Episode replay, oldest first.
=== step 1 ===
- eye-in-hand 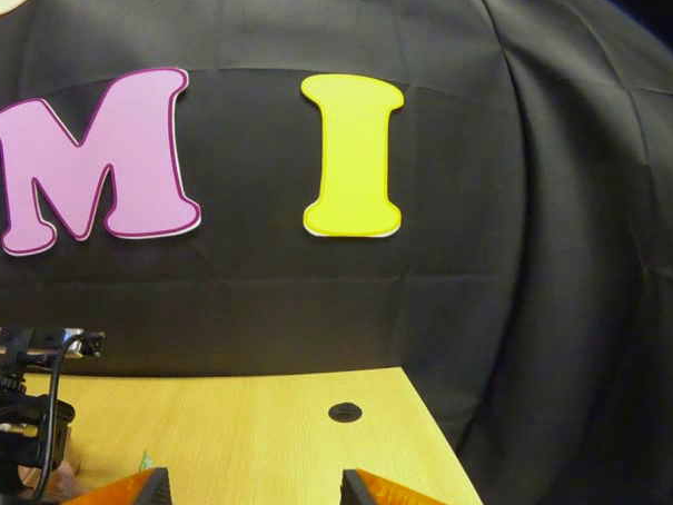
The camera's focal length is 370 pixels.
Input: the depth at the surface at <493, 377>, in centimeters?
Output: 71.0
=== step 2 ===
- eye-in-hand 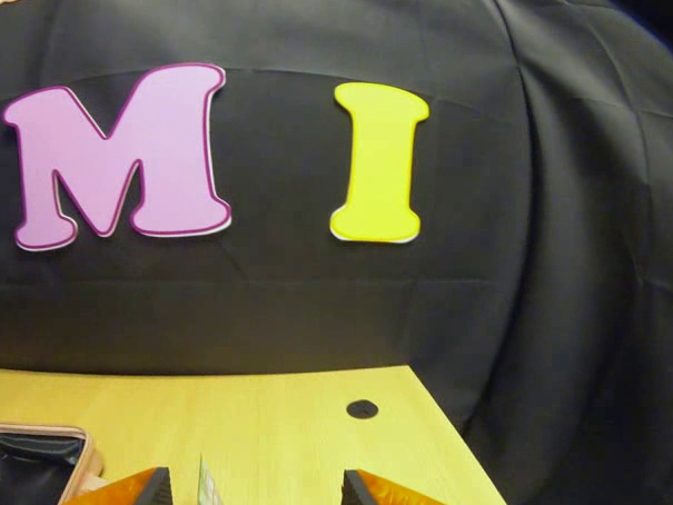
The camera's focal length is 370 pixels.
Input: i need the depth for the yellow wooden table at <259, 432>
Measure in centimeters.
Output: 46.8
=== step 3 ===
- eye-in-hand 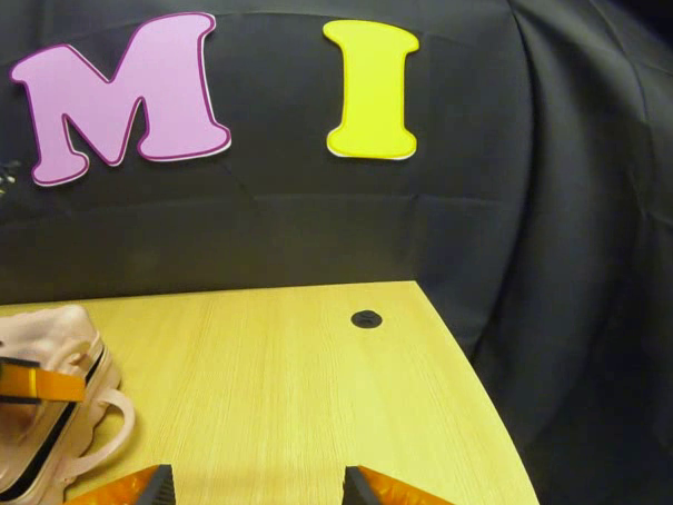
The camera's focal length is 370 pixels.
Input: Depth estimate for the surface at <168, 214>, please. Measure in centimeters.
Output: 57.0
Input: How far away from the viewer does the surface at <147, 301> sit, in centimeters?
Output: 65.5
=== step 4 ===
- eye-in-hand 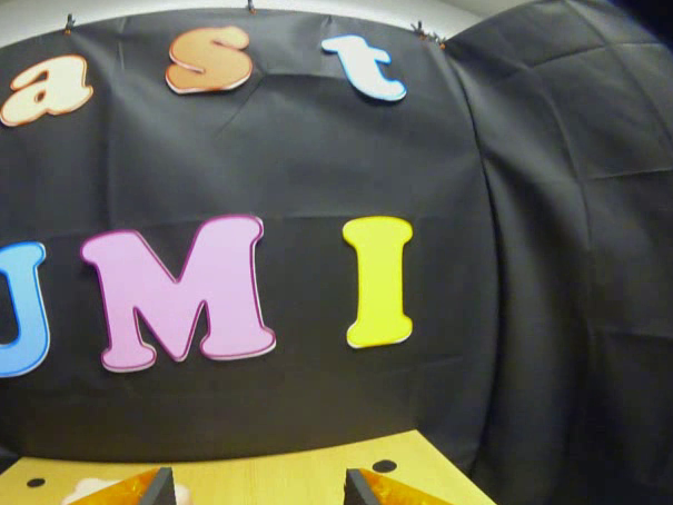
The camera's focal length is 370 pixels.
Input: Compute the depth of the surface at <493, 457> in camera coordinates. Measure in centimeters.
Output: 79.6
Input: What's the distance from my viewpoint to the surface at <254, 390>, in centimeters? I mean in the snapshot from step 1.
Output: 56.8
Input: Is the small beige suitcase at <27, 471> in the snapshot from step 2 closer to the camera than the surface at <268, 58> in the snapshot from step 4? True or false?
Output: True
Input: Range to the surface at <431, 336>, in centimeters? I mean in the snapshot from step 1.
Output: 66.6
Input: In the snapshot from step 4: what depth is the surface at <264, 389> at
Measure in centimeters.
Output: 66.9
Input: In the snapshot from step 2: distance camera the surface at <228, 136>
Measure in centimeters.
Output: 48.4
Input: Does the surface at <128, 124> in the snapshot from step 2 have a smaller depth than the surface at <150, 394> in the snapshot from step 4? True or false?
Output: True
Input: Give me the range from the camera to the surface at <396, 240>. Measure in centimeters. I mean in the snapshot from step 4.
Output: 79.3
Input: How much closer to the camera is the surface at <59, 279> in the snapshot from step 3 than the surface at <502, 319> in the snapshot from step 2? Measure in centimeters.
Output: 16.1
